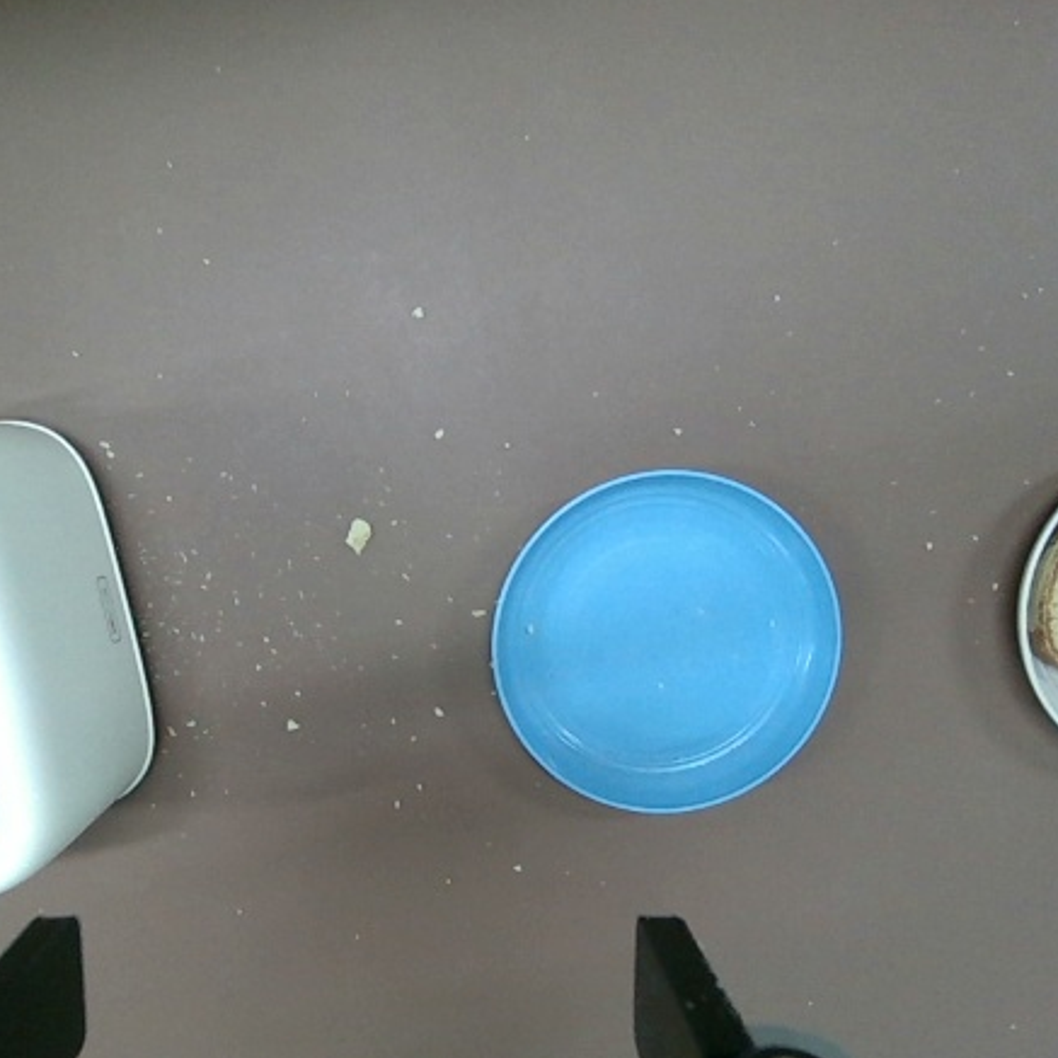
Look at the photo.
**Question:** Would you mind estimating how wide the blue plate seen at <669, 637> is?
A: 20.0 cm
B: 69.9 cm
C: 37.3 cm
D: 130.8 cm
**Answer:** A

**Question:** How far is the blue plate seen at <669, 637> from where the picture was taken?
A: 166.3 cm
B: 95.6 cm
C: 289.1 cm
D: 55.0 cm
**Answer:** D

